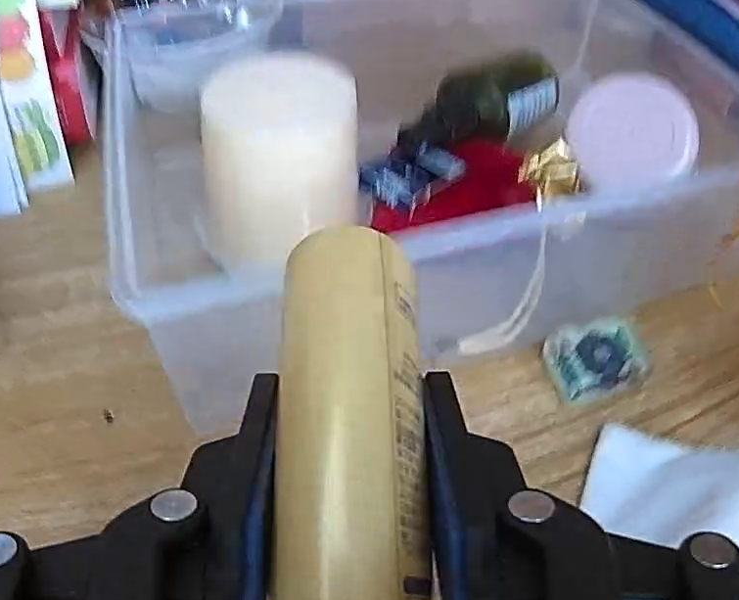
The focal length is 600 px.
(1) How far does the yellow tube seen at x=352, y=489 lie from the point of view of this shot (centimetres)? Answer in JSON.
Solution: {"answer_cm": 8.8}
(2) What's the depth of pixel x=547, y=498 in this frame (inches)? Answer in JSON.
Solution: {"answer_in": 3.3}
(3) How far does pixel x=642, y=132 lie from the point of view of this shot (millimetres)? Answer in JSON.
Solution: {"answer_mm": 229}
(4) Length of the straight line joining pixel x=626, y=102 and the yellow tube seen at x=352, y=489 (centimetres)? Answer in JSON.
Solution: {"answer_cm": 21.6}
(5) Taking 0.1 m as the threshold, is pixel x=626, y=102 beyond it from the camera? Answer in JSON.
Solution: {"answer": true}
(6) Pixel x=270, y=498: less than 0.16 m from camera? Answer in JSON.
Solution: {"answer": true}
